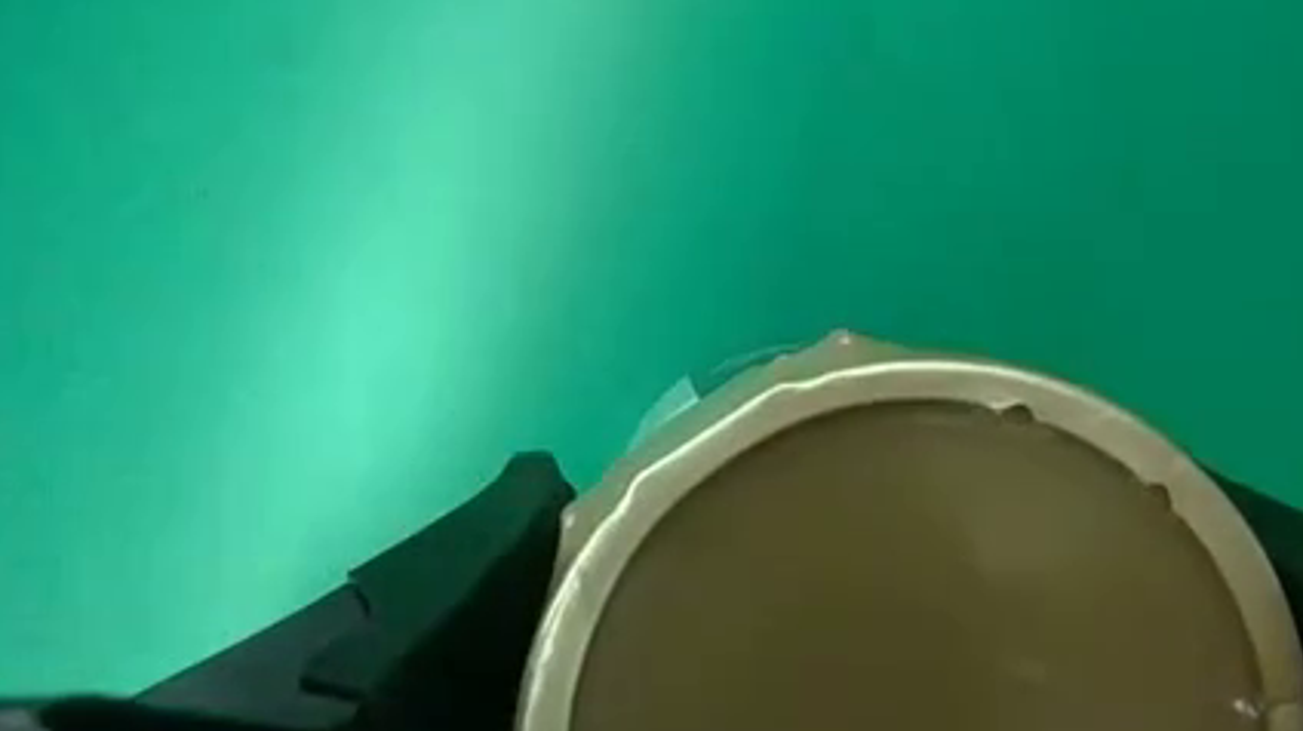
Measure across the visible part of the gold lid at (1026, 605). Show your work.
True span ≈ 5.5 cm
Edges: (551, 605), (1283, 605)
Apparent span = 1283 − 551 = 732 px
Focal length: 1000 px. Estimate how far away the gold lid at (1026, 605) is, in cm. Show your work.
Distance from the camera = focal length × true span / apparent span = 1000 × 5.5 / 732 = 7.5 cm
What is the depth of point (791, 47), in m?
0.202
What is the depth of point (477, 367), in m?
0.185
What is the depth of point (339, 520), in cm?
17.7
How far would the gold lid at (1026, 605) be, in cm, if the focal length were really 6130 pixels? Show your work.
Distance from the camera = focal length × true span / apparent span = 6130 × 5.5 / 732 = 46.1 cm
